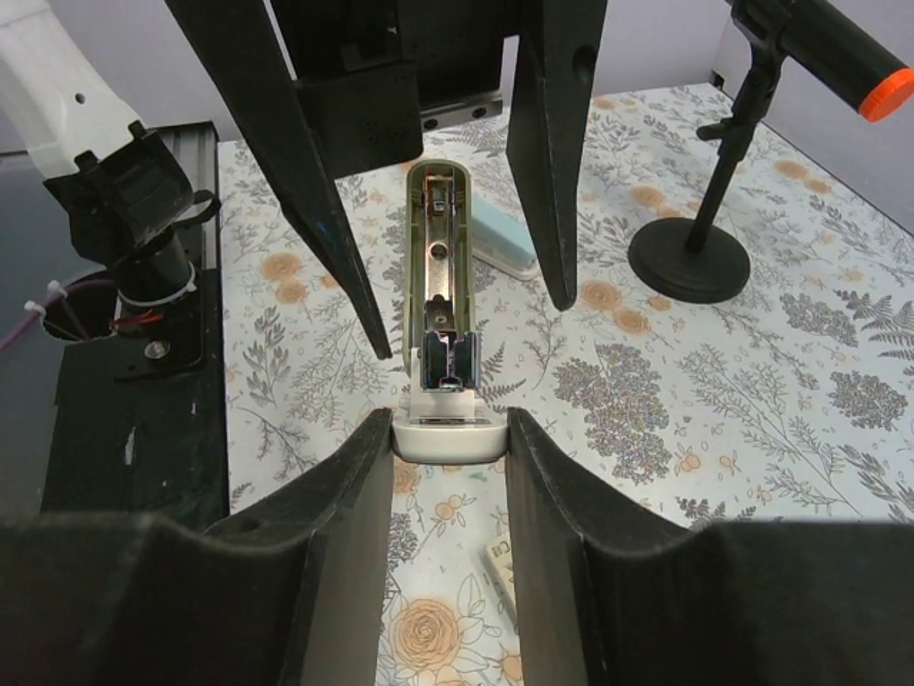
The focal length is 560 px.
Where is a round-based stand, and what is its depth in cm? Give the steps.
Location: (706, 277)
Opposite edges: (632, 243), (748, 279)
Apparent span = √((748 − 632)² + (279 − 243)²) = 121 px
Real span ≈ 11.0 cm
Depth = focal length × real span ÷ apparent span = 560 × 11.0 ÷ 121 = 50.9 cm
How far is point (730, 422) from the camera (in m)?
0.43
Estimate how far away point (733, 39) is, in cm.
81.4
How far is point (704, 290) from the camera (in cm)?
50.7
